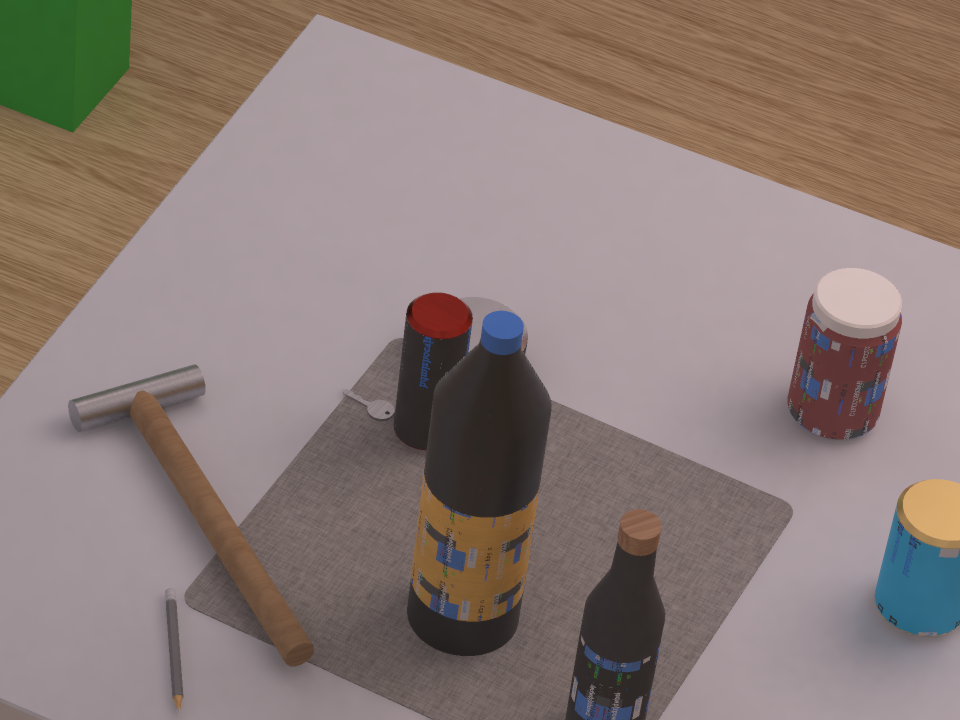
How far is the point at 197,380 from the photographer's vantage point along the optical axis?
3055mm

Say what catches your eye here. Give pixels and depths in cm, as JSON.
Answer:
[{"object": "can", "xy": [428, 360], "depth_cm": 298.1}, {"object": "pencil", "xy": [174, 647], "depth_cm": 286.7}]

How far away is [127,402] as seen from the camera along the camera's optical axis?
3031mm

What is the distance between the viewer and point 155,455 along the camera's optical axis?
9.871 ft

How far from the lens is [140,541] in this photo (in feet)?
9.690

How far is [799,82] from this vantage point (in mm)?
4522

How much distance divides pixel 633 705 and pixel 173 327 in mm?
578

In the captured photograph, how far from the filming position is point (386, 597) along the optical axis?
293.4cm

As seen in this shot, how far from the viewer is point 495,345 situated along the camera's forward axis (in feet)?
8.891

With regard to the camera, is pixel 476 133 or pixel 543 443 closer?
pixel 543 443

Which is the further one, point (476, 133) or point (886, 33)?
point (886, 33)

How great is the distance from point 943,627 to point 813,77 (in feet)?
5.488

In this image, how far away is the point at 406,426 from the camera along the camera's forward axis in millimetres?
3039

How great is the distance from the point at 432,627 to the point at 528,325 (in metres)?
0.381

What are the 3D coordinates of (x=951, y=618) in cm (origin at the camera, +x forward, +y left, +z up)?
(294.9, -37.0, -20.3)

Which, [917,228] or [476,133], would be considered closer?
[476,133]

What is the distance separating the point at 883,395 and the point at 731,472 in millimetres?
145

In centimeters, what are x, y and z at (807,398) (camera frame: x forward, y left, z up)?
(309.0, -27.0, -3.2)
